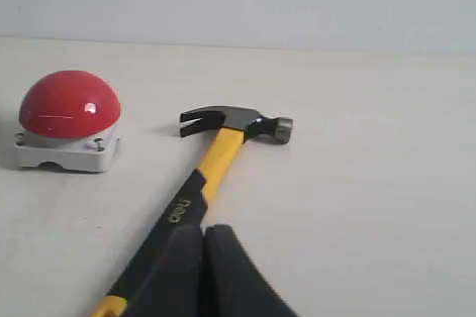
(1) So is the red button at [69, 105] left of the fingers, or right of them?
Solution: Left
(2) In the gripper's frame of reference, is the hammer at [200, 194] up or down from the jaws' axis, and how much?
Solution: Down 115 millimetres
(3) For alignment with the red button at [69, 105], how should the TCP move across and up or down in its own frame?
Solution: Left 108 millimetres, then down 59 millimetres
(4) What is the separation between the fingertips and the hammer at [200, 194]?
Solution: 272 millimetres
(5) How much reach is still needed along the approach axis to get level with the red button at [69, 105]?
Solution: 302 millimetres
